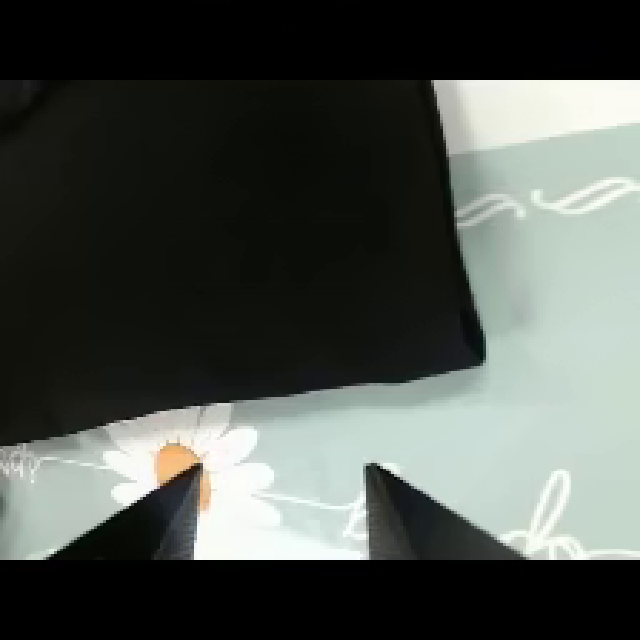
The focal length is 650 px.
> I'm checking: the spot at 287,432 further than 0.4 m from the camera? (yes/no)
no
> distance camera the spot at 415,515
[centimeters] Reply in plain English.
In camera coordinates, the spot at 415,515 has a depth of 15.5 cm.
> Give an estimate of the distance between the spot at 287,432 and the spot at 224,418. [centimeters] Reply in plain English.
Between the spot at 287,432 and the spot at 224,418, the distance is 3.6 cm.
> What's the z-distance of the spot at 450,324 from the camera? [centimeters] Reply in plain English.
The camera is separated from the spot at 450,324 by 22.3 cm.
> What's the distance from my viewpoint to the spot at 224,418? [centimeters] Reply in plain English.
The range from the camera to the spot at 224,418 is 31.1 cm.
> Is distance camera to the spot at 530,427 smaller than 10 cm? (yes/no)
no
